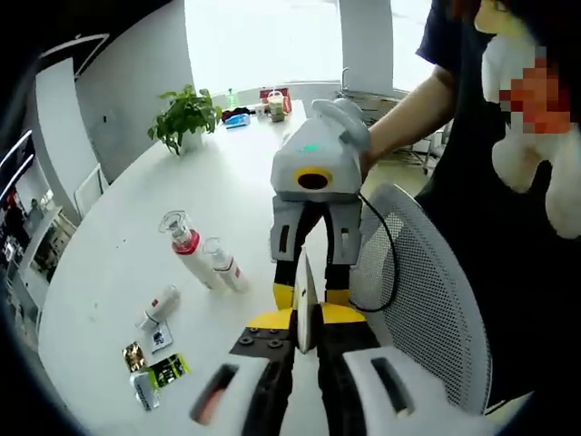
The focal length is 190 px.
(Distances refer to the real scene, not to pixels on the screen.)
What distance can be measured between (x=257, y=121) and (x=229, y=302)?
1085 millimetres

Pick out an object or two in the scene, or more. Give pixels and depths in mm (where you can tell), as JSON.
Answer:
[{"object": "white round table", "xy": [136, 235], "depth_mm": 426}, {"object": "grey mesh chair", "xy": [427, 300]}, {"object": "counter", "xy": [227, 182], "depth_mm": 570}, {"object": "bright window", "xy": [263, 41]}, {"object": "potted plant", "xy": [183, 115], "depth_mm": 664}]

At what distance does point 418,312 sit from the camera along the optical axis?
0.626 feet

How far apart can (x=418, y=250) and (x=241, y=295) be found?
0.948ft

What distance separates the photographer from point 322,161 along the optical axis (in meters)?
0.13

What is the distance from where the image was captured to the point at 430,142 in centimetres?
171.2

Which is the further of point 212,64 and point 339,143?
point 212,64

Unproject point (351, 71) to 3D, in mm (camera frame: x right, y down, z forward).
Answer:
(648, -1633, 1608)

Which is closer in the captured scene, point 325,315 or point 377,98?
point 325,315

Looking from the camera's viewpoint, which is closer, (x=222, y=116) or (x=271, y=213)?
(x=271, y=213)

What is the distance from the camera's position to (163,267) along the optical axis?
350 millimetres

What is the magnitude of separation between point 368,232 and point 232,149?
26.71 inches

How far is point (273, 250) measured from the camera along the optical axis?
7.05 inches

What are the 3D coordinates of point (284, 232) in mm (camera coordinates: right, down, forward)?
(-9, 14, 182)

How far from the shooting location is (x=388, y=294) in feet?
0.83

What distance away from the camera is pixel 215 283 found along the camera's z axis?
0.967 feet

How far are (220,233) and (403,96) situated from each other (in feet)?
8.42

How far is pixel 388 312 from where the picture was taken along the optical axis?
0.25 meters
